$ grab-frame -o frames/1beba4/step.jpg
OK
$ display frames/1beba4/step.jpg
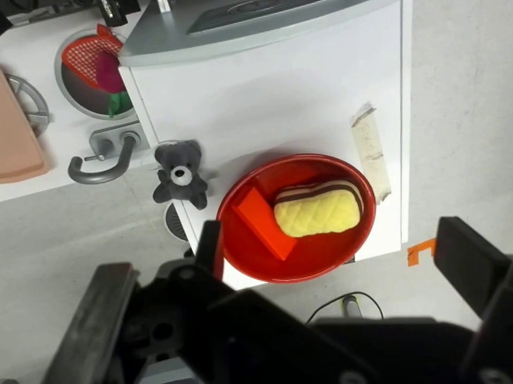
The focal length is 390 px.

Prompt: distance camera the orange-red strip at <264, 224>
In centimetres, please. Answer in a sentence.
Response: Relative to the camera, the orange-red strip at <264, 224> sits at a depth of 40.9 cm.

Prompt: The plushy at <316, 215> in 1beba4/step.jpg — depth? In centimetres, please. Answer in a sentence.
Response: The distance between the camera and the plushy at <316, 215> in 1beba4/step.jpg comes out to 37.9 cm.

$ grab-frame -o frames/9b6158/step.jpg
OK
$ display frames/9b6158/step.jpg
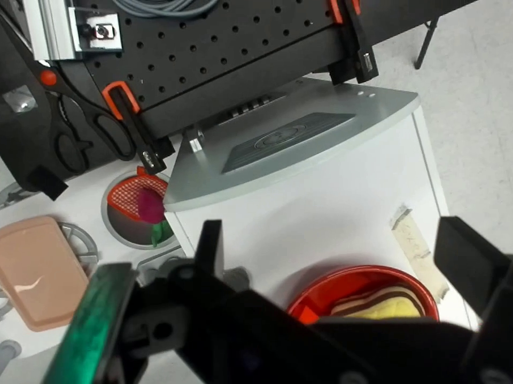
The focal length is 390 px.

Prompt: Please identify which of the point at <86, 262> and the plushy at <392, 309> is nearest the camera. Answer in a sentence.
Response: In the comparison between the point at <86, 262> and the plushy at <392, 309>, the closer to the camera is the plushy at <392, 309>.

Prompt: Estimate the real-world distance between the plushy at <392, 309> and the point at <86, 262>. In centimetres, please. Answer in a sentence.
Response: The Euclidean distance from the plushy at <392, 309> to the point at <86, 262> measures 62.5 cm.

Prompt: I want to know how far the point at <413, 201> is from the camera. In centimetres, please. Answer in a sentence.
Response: Along the camera's viewing axis, the point at <413, 201> is 38.7 cm out.

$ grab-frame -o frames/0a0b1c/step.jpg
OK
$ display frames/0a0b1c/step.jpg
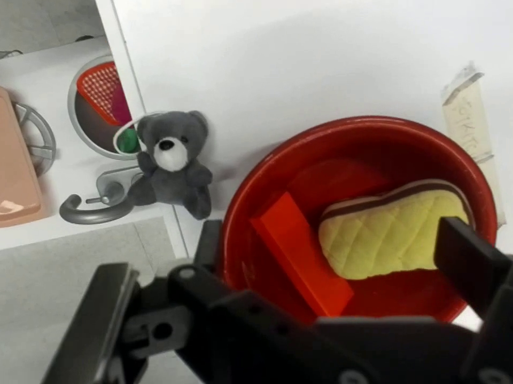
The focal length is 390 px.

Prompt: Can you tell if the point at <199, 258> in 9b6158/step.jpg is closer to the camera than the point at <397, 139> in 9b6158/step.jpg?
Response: yes

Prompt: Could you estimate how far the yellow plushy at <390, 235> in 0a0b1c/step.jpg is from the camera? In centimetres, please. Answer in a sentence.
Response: Along the camera's viewing axis, the yellow plushy at <390, 235> in 0a0b1c/step.jpg is 22.1 cm out.

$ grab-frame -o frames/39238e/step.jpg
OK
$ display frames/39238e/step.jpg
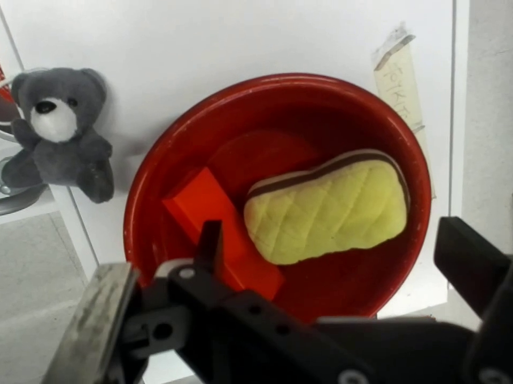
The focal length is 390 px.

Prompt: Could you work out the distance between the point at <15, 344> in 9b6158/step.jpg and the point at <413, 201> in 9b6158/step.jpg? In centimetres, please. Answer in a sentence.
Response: A straight line from the point at <15, 344> in 9b6158/step.jpg to the point at <413, 201> in 9b6158/step.jpg would be 84.7 cm long.

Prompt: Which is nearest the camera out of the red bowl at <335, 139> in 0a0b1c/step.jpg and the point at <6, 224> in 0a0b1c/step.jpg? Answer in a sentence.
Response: Looking at the red bowl at <335, 139> in 0a0b1c/step.jpg and the point at <6, 224> in 0a0b1c/step.jpg, what sits nearer the lens is the red bowl at <335, 139> in 0a0b1c/step.jpg.

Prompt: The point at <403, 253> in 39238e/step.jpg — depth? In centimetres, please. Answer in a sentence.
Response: The point at <403, 253> in 39238e/step.jpg appears at a camera distance of 21.8 cm.

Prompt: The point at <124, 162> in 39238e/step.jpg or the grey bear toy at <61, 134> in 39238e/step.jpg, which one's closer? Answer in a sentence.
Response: From the camera's viewpoint, the closer of the grey bear toy at <61, 134> in 39238e/step.jpg and the point at <124, 162> in 39238e/step.jpg is the grey bear toy at <61, 134> in 39238e/step.jpg.

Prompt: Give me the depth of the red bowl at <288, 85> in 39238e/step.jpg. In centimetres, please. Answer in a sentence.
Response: The red bowl at <288, 85> in 39238e/step.jpg lies at roughly 17.6 cm from the camera.

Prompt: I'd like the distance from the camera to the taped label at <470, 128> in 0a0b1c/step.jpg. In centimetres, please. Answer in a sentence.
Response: The camera is separated from the taped label at <470, 128> in 0a0b1c/step.jpg by 25.8 cm.

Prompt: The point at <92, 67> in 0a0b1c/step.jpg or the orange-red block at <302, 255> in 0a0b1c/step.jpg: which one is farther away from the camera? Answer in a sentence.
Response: Between the point at <92, 67> in 0a0b1c/step.jpg and the orange-red block at <302, 255> in 0a0b1c/step.jpg, the more distant from the lens is the point at <92, 67> in 0a0b1c/step.jpg.

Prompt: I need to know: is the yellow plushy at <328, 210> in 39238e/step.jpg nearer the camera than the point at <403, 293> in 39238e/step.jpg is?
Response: yes

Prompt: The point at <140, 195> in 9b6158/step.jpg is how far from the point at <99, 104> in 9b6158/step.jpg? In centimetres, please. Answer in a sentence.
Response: Measured point to point, the point at <99, 104> in 9b6158/step.jpg and the point at <140, 195> in 9b6158/step.jpg are 32.8 cm apart.

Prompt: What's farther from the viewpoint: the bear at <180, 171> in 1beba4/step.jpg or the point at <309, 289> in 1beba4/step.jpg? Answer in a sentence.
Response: Depth comparison of the bear at <180, 171> in 1beba4/step.jpg and the point at <309, 289> in 1beba4/step.jpg: the farther is the point at <309, 289> in 1beba4/step.jpg.

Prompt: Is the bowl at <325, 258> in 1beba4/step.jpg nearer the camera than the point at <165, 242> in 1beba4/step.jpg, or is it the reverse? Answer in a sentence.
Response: Measured from the camera, the closer of the bowl at <325, 258> in 1beba4/step.jpg and the point at <165, 242> in 1beba4/step.jpg is the bowl at <325, 258> in 1beba4/step.jpg.

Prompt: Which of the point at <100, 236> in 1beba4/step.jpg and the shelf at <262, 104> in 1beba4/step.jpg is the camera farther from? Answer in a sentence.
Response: In terms of distance to the camera, between the point at <100, 236> in 1beba4/step.jpg and the shelf at <262, 104> in 1beba4/step.jpg the larger belongs to the point at <100, 236> in 1beba4/step.jpg.

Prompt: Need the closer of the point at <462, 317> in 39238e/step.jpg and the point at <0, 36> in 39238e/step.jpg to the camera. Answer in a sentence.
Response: When the point at <462, 317> in 39238e/step.jpg and the point at <0, 36> in 39238e/step.jpg are compared by distance to the camera, the closer is the point at <0, 36> in 39238e/step.jpg.

